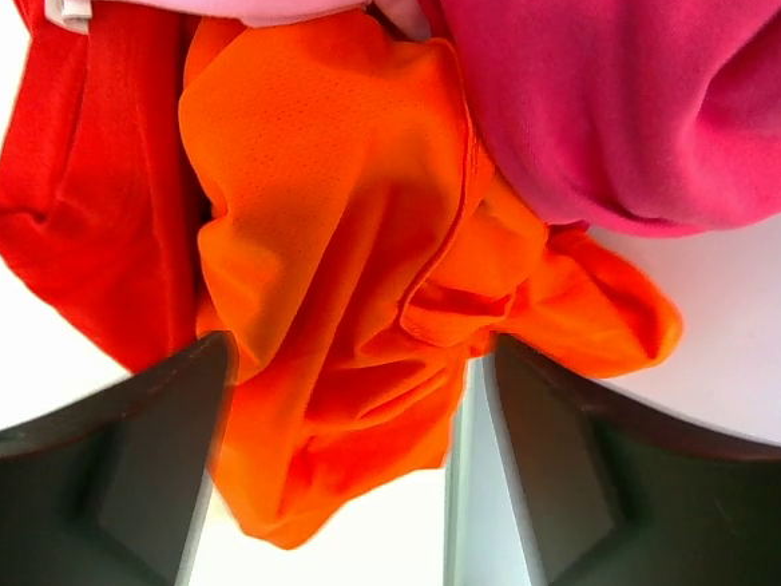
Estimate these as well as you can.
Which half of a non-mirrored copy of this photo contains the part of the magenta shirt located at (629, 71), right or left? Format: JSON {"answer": "right"}
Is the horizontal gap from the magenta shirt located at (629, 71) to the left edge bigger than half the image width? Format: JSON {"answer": "yes"}
